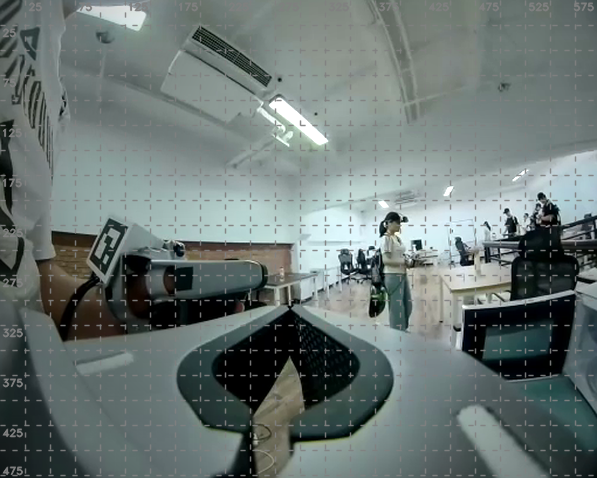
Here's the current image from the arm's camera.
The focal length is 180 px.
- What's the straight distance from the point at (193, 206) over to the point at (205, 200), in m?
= 0.24
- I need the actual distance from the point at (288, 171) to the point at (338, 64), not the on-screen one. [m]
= 2.65
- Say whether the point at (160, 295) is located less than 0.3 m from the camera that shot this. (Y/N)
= Y.
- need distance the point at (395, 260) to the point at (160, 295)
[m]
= 2.05
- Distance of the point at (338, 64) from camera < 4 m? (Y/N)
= Y.
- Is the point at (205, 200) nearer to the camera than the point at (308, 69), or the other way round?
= point at (308, 69)
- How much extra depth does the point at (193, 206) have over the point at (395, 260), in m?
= 0.63
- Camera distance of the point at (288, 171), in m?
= 4.13
